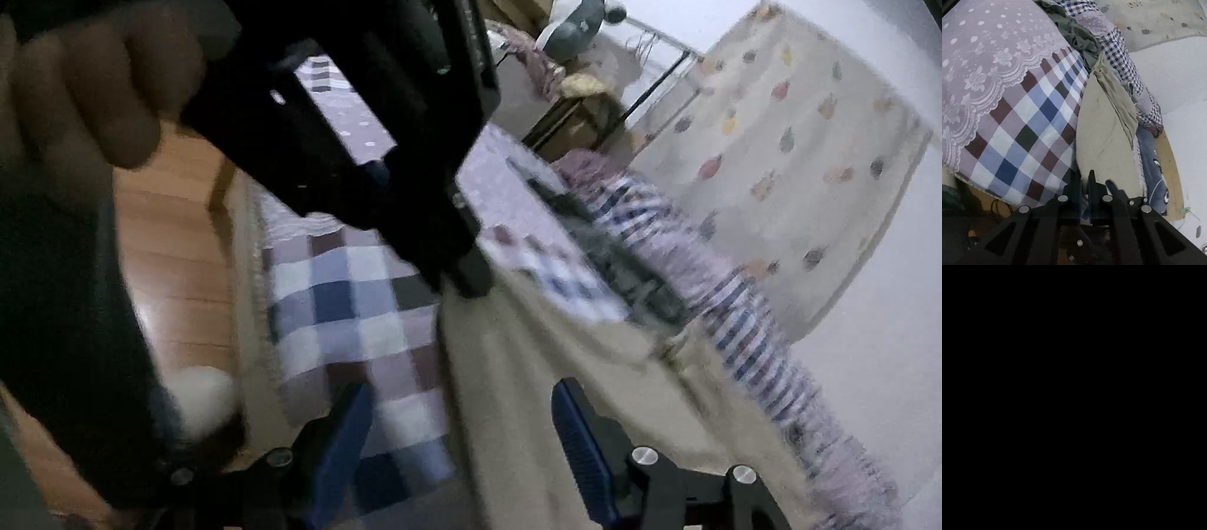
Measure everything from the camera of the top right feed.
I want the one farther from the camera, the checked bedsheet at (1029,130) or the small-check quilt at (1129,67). the small-check quilt
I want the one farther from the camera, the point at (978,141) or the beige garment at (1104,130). the beige garment at (1104,130)
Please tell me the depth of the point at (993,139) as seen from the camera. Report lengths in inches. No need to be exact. 4 in
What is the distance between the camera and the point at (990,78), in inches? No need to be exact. 4 in
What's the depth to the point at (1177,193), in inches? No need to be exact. 32 in
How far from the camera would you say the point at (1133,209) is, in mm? 63 mm
